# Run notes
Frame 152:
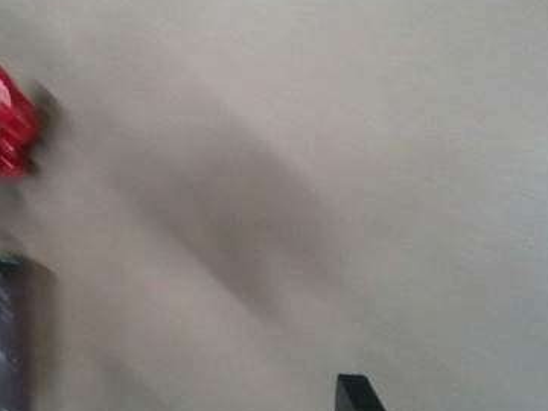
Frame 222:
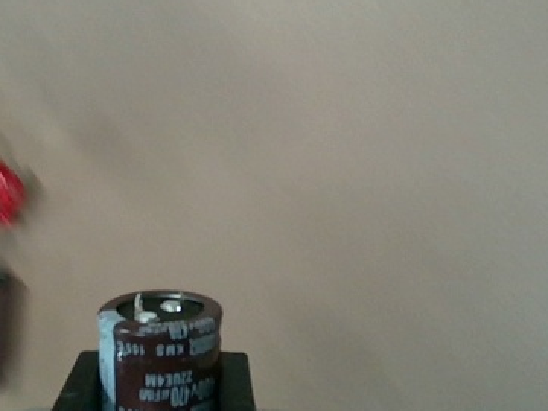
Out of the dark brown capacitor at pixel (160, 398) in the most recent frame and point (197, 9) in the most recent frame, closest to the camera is the dark brown capacitor at pixel (160, 398) in the most recent frame.
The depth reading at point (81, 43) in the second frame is 262 mm.
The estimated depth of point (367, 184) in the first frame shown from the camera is 178 mm.
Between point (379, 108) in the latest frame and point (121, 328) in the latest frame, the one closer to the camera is point (121, 328) in the latest frame.
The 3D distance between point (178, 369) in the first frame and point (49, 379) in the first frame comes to 48 mm.
